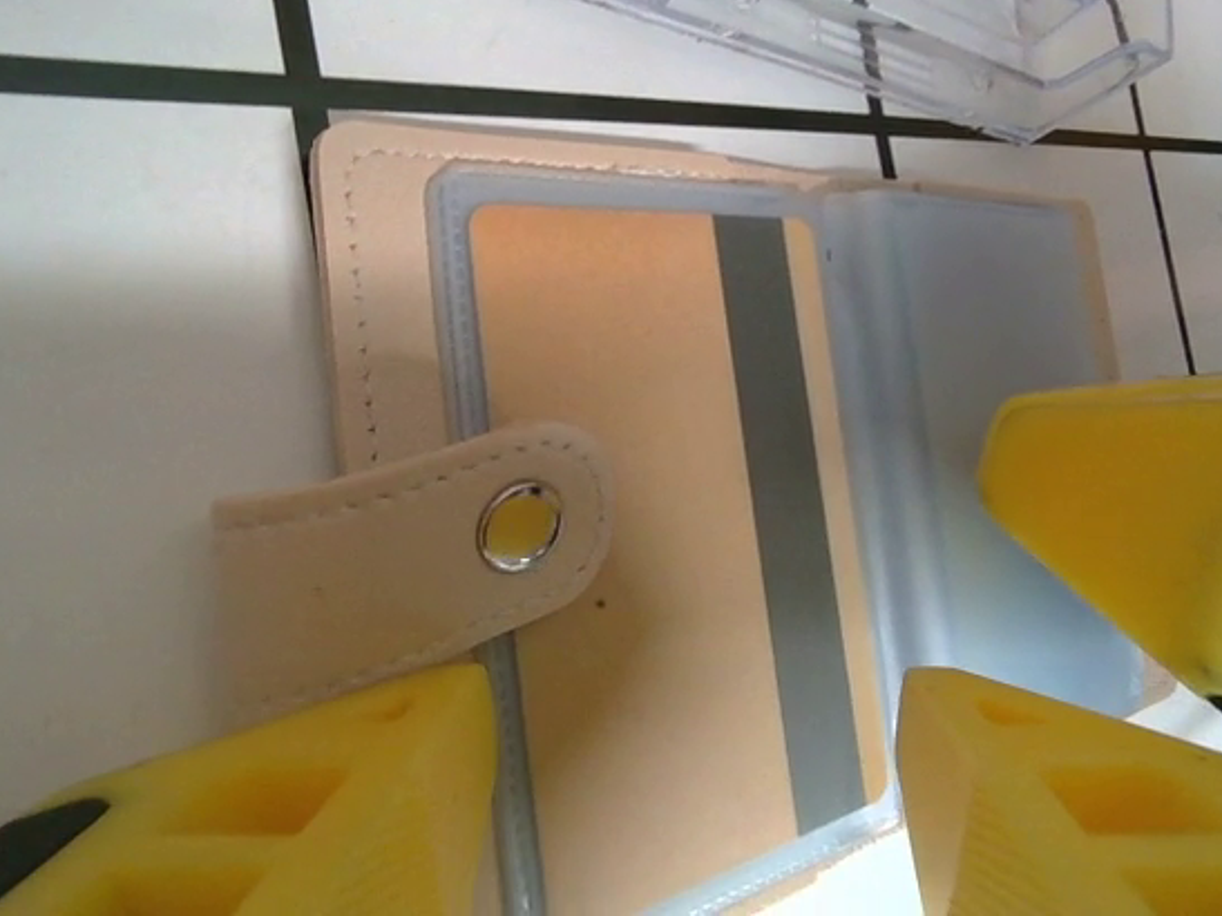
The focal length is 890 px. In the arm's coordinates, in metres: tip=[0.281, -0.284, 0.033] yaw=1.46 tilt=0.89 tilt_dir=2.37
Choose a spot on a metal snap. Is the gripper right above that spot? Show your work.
Metal snap: pixel (521, 526)
Where the gripper would land: (623, 691)
Error right in the image ~ -0.014 m
Error up in the image ~ 0.019 m
Image right, in the arm's axes = (cos(yaw), sin(yaw)) = (cos(1.46), sin(1.46)) = (0.111, 0.994)
Image up, in the arm's axes = (-sin(yaw), cos(yaw)) = (-0.994, 0.111)
Move = error right * image right + error up * image up = -0.014 * (0.111, 0.994) + 0.019 * (-0.994, 0.111) = (-0.020, -0.012) m
Target = tip + move = (0.281, -0.284) + (-0.020, -0.012) = (0.261, -0.296) m
Length of the move = sqrt((-0.020)**2 + (-0.012)**2) = 0.023 m
Lined up (within 0.02 m)? 0.023 >= 0.02, so no
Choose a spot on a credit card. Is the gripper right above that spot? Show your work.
Credit card: pixel (622, 514)
Where the gripper would land: (623, 691)
Error right in the image ~ 0.001 m
Error up in the image ~ 0.021 m
Image right, in the arm's axes = (cos(yaw), sin(yaw)) = (cos(1.46), sin(1.46)) = (0.111, 0.994)
Image up, in the arm's axes = (-sin(yaw), cos(yaw)) = (-0.994, 0.111)
Move = error right * image right + error up * image up = 0.001 * (0.111, 0.994) + 0.021 * (-0.994, 0.111) = (-0.021, 0.003) m
Target = tip + move = (0.281, -0.284) + (-0.021, 0.003) = (0.260, -0.281) m
Length of the move = sqrt((-0.021)**2 + 0.003**2) = 0.021 m
Lined up (within 0.02 m)? 0.021 >= 0.02, so no
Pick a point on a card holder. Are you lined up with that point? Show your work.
Card holder: pixel (387, 269)
Where the gripper would land: (623, 691)
Error right in the image ~ -0.029 m
Error up in the image ~ 0.049 m
Image right, in the arm's axes = (cos(yaw), sin(yaw)) = (cos(1.46), sin(1.46)) = (0.111, 0.994)
Image up, in the arm's axes = (-sin(yaw), cos(yaw)) = (-0.994, 0.111)
Move = error right * image right + error up * image up = -0.029 * (0.111, 0.994) + 0.049 * (-0.994, 0.111) = (-0.052, -0.023) m
Target = tip + move = (0.281, -0.284) + (-0.052, -0.023) = (0.229, -0.307) m
Length of the move = sqrt((-0.052)**2 + (-0.023)**2) = 0.057 m
Lined up (within 0.02 m)? 0.057 >= 0.02, so no
